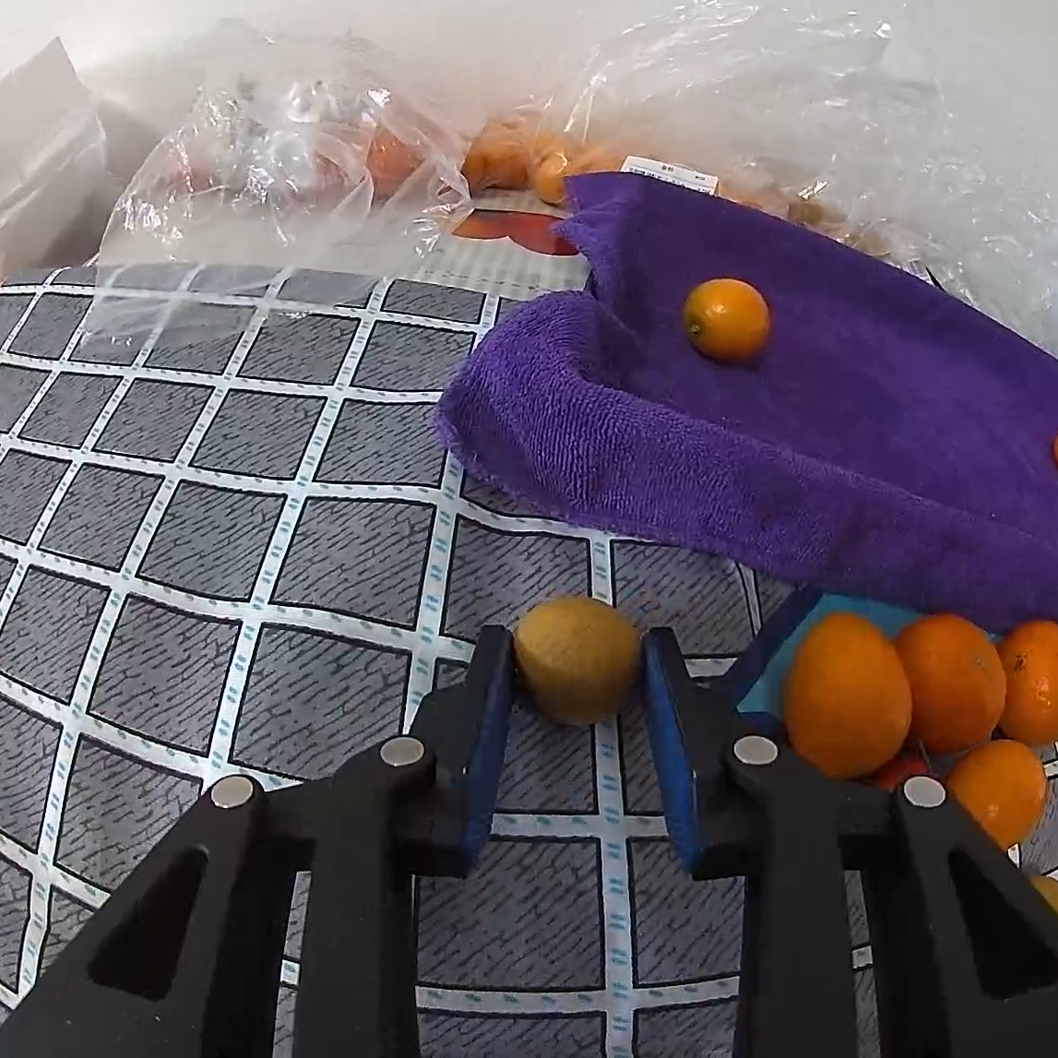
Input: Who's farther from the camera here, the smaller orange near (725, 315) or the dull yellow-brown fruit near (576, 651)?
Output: the smaller orange
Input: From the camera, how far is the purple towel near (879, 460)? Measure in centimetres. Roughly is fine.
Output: 19 centimetres
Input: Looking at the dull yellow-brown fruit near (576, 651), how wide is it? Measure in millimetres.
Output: 25 millimetres
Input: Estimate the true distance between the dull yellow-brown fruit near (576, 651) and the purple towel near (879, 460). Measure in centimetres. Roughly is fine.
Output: 15 centimetres
